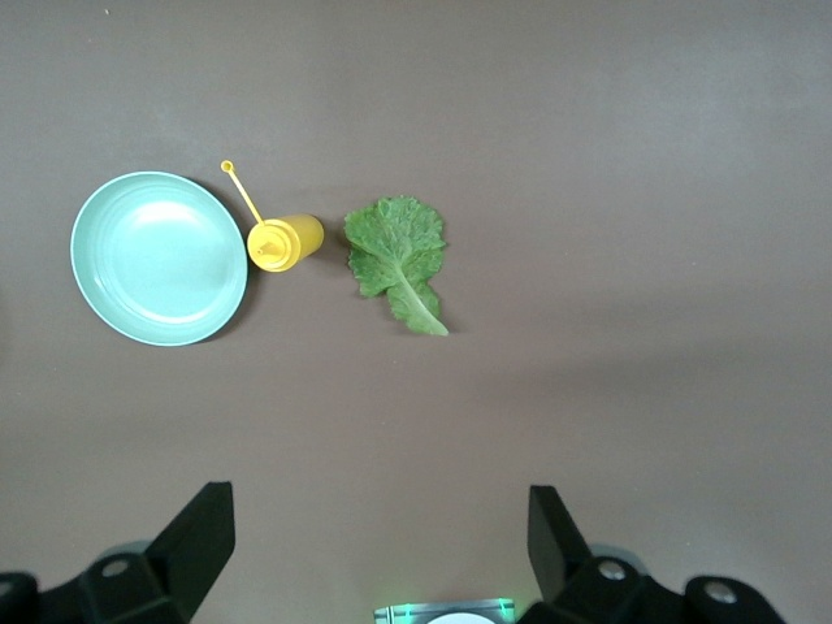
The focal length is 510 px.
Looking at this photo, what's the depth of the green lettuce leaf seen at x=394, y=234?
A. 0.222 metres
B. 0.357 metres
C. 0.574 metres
C

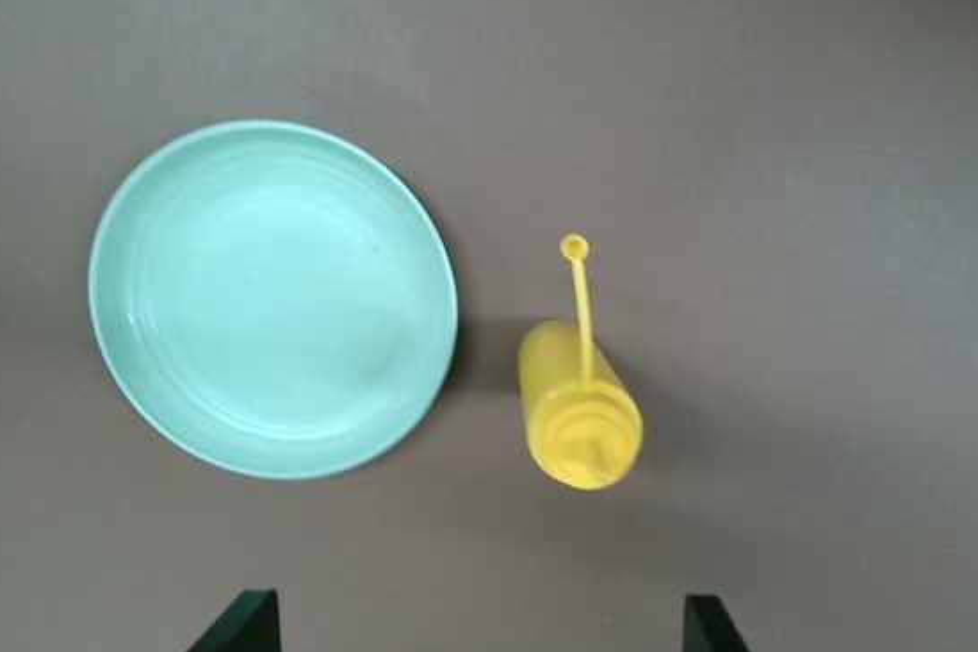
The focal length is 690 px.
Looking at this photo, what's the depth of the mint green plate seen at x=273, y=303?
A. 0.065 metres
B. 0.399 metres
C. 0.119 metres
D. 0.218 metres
B

